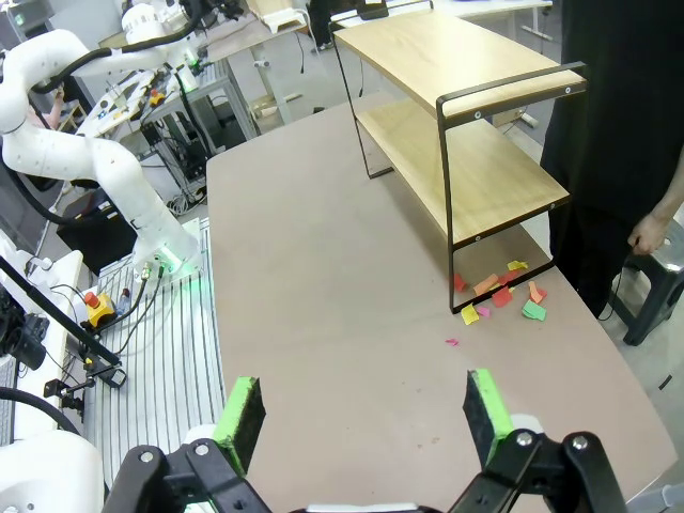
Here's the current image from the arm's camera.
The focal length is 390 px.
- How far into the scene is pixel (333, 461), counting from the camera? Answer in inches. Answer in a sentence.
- From where the picture was taken, pixel (333, 461) is about 19.9 inches away.
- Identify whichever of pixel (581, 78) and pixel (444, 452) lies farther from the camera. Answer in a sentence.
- Of pixel (581, 78) and pixel (444, 452), the one sitting further away is pixel (444, 452).
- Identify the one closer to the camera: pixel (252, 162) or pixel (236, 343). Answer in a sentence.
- Of pixel (252, 162) and pixel (236, 343), the shallower in depth is pixel (236, 343).
